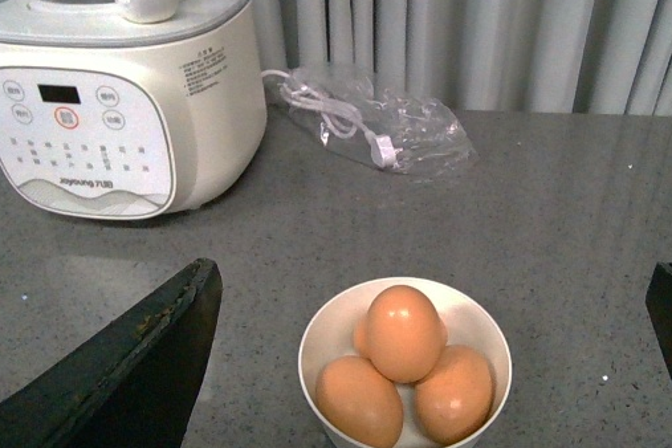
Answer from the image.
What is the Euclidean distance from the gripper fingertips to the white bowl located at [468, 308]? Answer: 24.1 cm
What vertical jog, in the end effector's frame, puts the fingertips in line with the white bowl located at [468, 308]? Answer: down 17.4 cm
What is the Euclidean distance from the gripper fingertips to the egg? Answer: 18.7 cm
